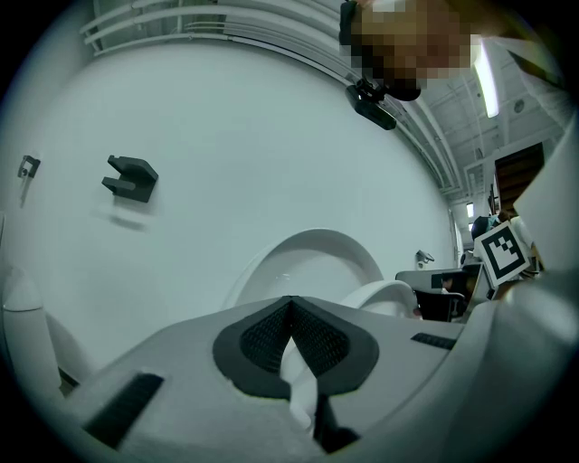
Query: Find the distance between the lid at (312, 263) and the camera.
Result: approx. 228mm
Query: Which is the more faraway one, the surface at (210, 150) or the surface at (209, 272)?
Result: the surface at (210, 150)
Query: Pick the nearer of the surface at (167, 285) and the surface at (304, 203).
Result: the surface at (167, 285)
